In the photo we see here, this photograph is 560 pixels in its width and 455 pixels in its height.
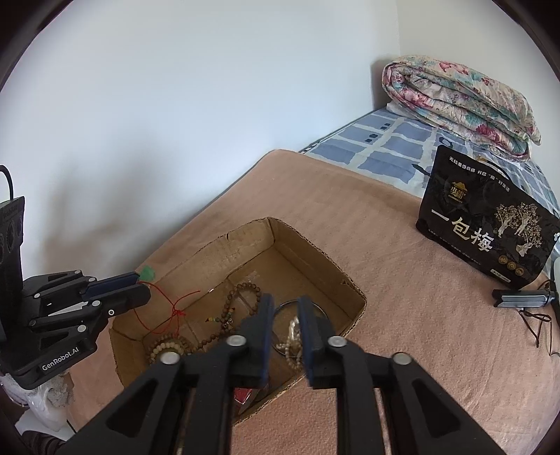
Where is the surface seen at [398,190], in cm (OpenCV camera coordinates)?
(22.1, -10.0, 35.8)

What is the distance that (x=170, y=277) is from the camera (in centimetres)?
23.2

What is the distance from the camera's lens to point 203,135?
337 mm

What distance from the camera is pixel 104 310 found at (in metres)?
0.11

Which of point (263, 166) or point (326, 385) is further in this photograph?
point (263, 166)

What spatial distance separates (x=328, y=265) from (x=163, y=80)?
36.0 centimetres

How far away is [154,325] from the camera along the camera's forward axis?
23.9cm

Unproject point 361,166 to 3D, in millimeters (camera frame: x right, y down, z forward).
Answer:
(183, -175, 448)

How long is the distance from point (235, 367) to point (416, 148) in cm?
67.4

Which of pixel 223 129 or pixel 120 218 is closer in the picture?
pixel 120 218

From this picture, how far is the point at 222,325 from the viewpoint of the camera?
24.0cm

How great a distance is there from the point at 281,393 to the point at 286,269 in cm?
16.4

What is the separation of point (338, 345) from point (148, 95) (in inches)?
14.79

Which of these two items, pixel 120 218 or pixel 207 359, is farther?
pixel 120 218

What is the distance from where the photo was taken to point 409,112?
0.66 m

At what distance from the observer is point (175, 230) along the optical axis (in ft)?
1.26

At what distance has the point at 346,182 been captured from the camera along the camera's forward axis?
0.39 metres

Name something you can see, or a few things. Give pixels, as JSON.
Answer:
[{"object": "thin red cord", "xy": [168, 308]}]
